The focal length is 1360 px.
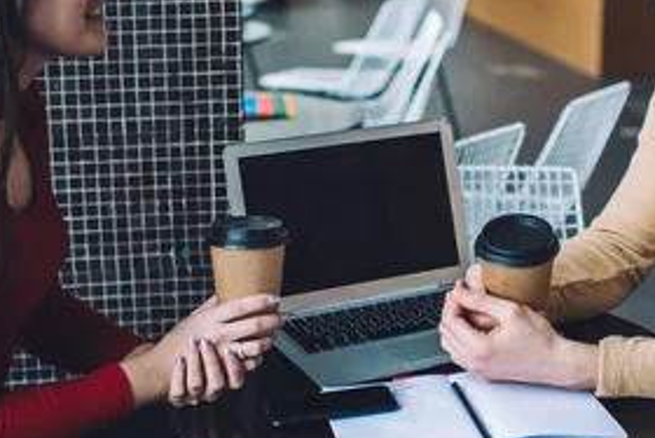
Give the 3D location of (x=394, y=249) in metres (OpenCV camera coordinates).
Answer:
(0.10, 0.04, 1.95)

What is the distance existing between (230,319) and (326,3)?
434 inches

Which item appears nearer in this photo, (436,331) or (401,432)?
(401,432)

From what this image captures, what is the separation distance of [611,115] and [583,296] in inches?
57.5

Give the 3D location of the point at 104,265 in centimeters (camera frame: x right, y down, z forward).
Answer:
(-48, 10, 294)

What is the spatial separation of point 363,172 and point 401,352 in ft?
0.88

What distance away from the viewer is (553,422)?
154 centimetres

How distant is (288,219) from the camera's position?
1869 mm

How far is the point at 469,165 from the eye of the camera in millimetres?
2958

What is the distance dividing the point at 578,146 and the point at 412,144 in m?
1.40

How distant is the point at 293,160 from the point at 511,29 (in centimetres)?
872

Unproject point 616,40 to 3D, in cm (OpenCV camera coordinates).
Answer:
(179, -110, 836)

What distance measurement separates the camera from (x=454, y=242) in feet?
6.57

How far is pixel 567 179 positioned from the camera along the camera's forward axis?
284 centimetres

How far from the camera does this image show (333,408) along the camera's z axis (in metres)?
1.63

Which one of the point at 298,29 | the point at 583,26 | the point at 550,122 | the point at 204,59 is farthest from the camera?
the point at 298,29

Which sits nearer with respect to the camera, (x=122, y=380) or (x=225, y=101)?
(x=122, y=380)

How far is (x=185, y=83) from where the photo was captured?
283cm

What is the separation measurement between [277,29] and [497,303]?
9.22m

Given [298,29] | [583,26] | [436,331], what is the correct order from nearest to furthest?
[436,331] < [583,26] < [298,29]

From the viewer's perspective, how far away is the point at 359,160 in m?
1.93

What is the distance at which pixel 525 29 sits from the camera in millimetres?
9975
